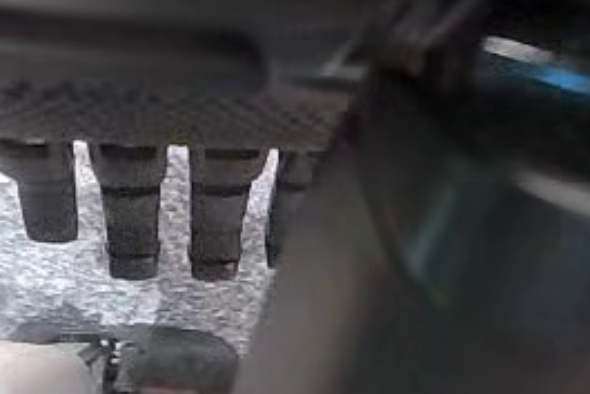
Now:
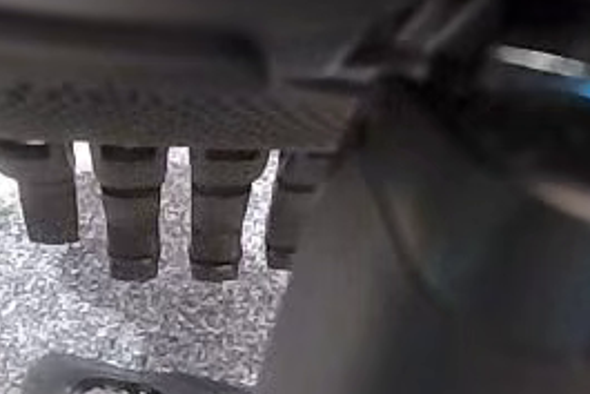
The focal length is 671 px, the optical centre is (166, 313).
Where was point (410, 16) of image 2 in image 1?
on the gripper
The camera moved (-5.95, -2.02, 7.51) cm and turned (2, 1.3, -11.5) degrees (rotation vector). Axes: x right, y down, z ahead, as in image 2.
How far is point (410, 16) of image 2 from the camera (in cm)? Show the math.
Match in image 1: it moves with the camera, so can't triangulate
Estimated depth ~ 5.8 cm
